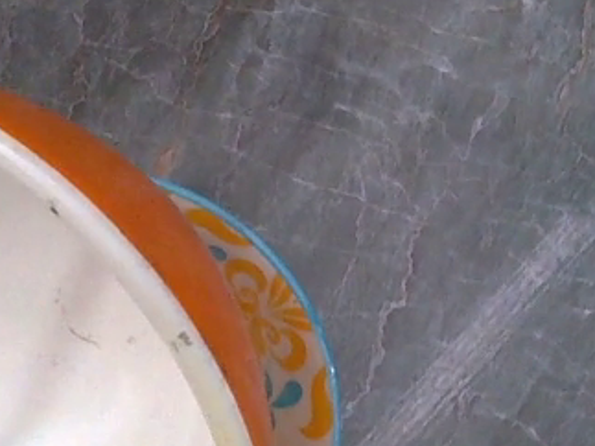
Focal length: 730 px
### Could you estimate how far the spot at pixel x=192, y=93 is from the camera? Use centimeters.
The camera sees the spot at pixel x=192, y=93 at a depth of 22.3 centimeters.

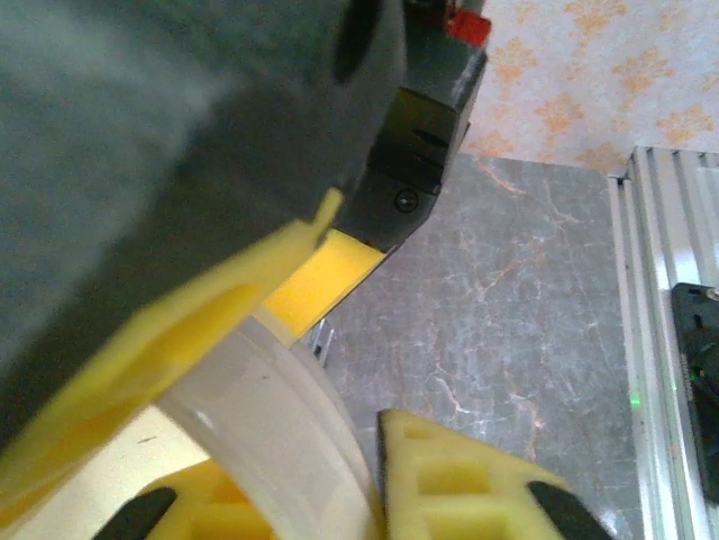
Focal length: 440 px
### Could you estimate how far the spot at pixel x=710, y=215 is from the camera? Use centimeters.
The camera sees the spot at pixel x=710, y=215 at a depth of 48.8 centimeters.

